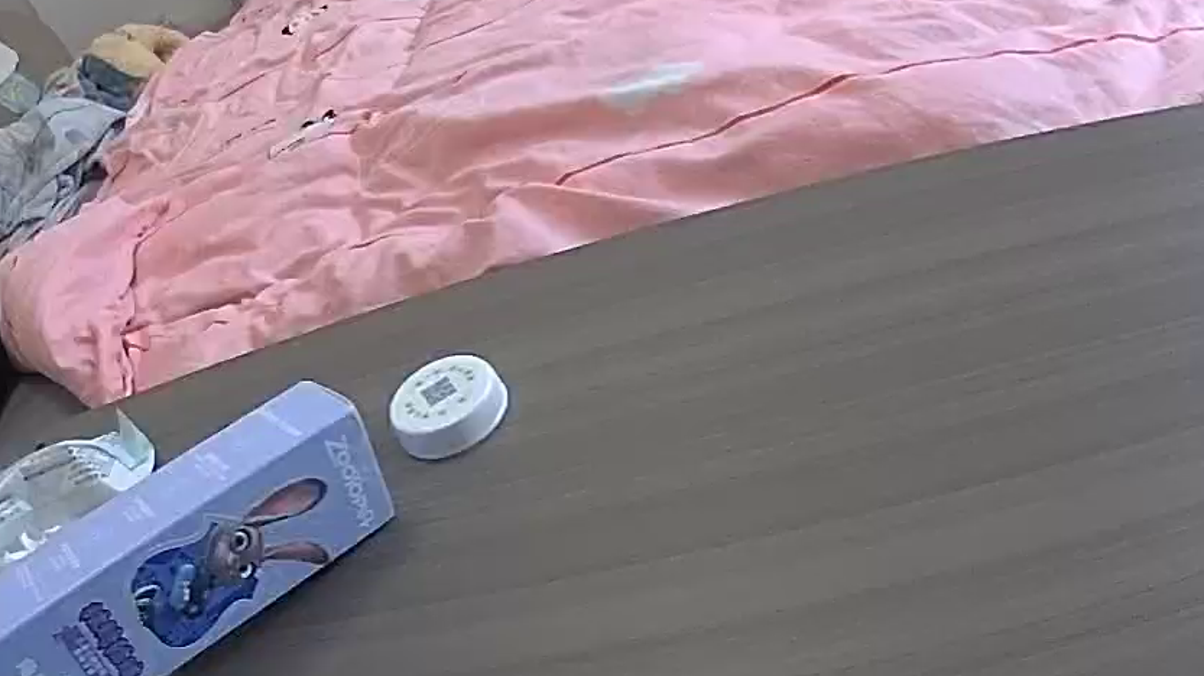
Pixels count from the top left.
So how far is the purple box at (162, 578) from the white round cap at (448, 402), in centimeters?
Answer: 11.0
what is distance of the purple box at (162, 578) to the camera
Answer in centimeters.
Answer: 23.1
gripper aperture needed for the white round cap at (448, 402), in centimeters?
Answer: 4.0
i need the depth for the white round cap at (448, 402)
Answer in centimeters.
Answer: 29.2
